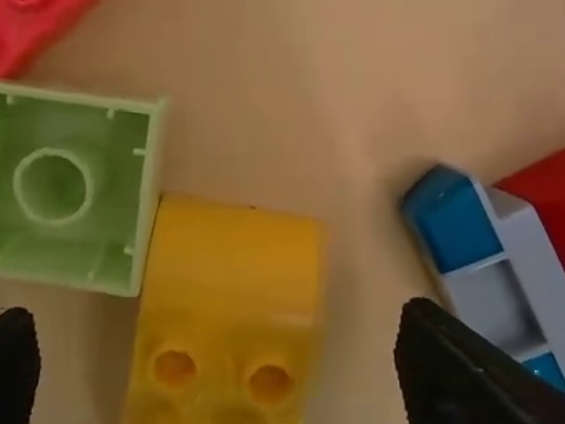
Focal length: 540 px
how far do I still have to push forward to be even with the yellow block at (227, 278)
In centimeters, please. It's 0.6 cm.
